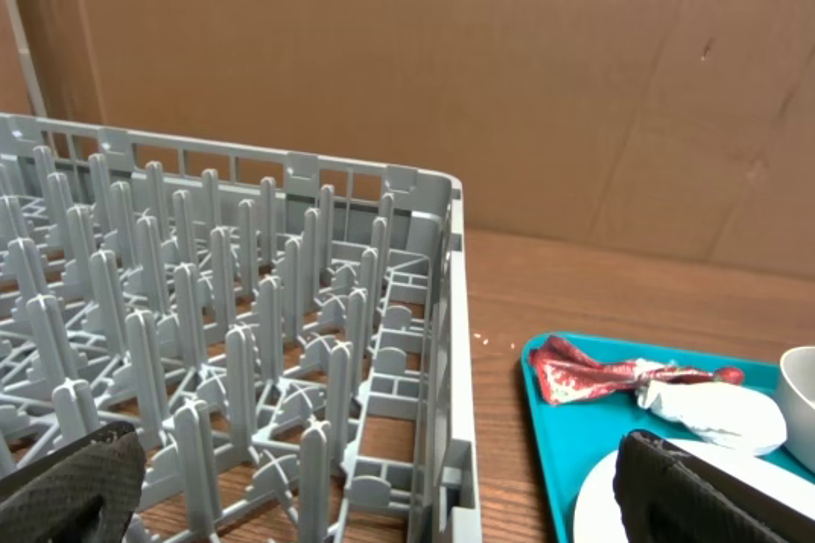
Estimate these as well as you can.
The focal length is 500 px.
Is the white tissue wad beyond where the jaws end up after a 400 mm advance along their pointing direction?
No.
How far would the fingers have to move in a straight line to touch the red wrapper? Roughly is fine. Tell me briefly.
From the end effector fingertips to the red wrapper it is 301 mm.
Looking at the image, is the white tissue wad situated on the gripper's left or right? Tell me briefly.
For alignment with the white tissue wad, the direction of travel is right.
